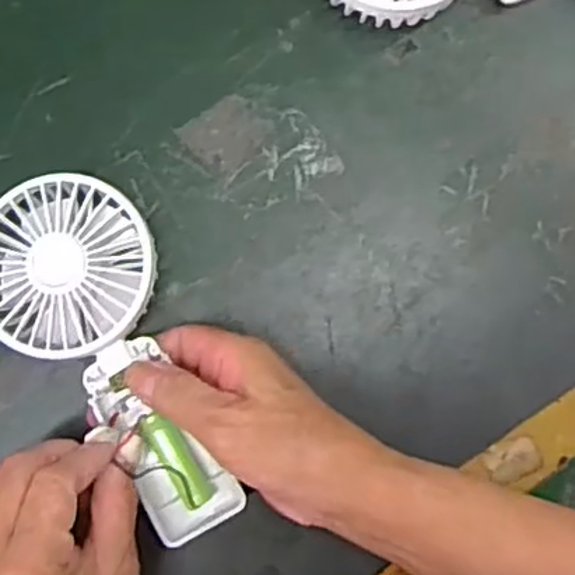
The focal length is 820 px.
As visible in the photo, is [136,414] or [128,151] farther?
[128,151]

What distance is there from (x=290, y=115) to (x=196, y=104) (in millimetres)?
51

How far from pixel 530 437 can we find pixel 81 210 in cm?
25.1

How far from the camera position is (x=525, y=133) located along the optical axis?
44.5 centimetres

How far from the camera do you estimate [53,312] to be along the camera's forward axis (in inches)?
15.21

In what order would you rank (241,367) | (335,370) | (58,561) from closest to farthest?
(58,561) → (241,367) → (335,370)

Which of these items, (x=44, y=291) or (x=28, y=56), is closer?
(x=44, y=291)

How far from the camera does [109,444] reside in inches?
14.94

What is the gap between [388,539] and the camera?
36.2 centimetres

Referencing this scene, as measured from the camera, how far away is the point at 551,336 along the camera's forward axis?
1.429 feet

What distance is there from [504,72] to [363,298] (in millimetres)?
146

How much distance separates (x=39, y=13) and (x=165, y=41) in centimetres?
7.2

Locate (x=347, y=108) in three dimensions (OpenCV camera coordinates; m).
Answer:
(0.032, -0.097, 0.441)

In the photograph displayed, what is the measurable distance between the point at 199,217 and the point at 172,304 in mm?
48

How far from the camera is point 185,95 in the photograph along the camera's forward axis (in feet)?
1.44

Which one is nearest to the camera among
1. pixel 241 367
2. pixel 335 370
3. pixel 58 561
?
pixel 58 561

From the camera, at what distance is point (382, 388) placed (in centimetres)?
43.1

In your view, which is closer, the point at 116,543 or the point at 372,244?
the point at 116,543

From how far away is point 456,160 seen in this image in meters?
0.44

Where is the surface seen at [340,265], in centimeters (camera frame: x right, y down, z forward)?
(2.8, -1.2, 43.3)

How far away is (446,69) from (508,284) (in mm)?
120

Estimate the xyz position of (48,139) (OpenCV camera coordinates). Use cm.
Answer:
(-12.9, -8.0, 43.4)

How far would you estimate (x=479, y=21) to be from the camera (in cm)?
44.4
